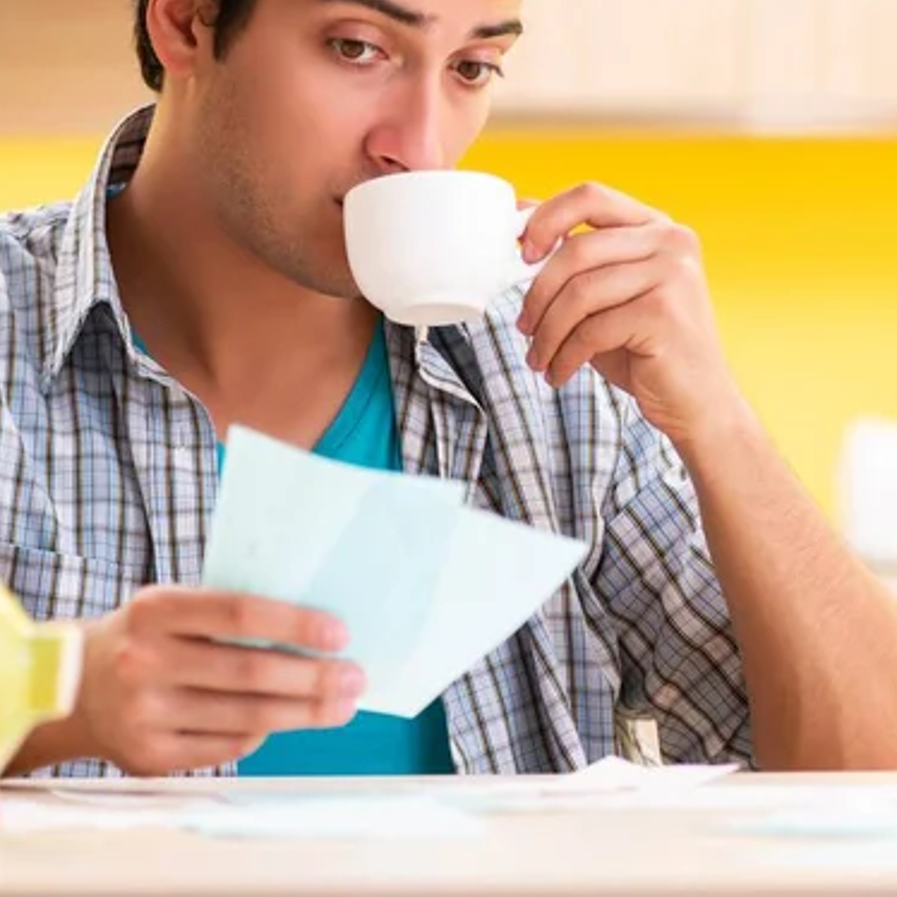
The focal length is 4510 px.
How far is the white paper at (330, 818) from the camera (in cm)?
147.2
